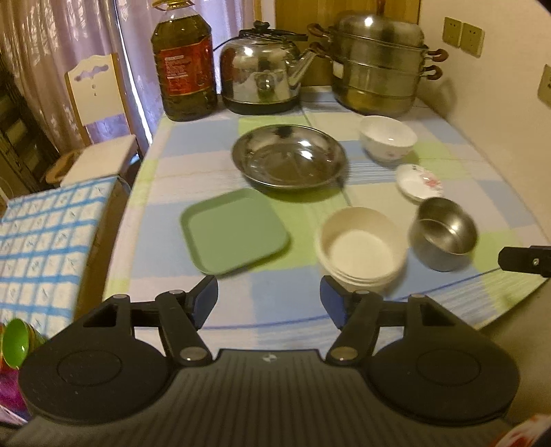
Q1. Locate a small floral saucer and estimate the distance from the camera (cm).
A1. (418, 182), 44 cm

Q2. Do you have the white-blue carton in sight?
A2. No.

Q3. Find a flat green square plate and give the pixel.
A3. (234, 230)

Q4. Where in the image can you see the wide shallow steel dish?
A4. (288, 158)

